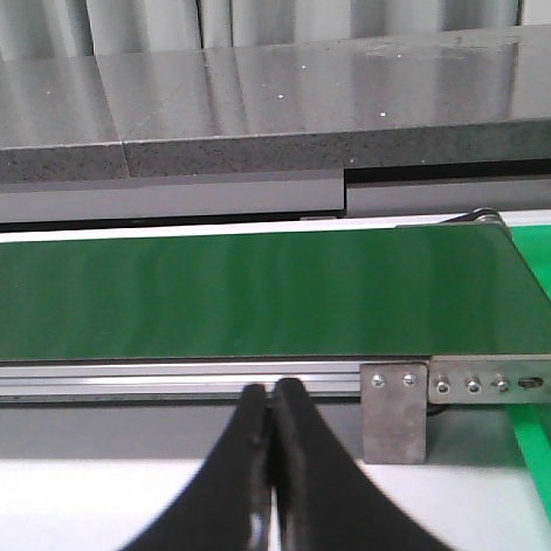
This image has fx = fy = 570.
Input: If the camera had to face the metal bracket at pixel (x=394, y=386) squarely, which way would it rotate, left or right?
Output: right
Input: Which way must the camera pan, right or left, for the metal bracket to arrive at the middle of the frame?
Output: right
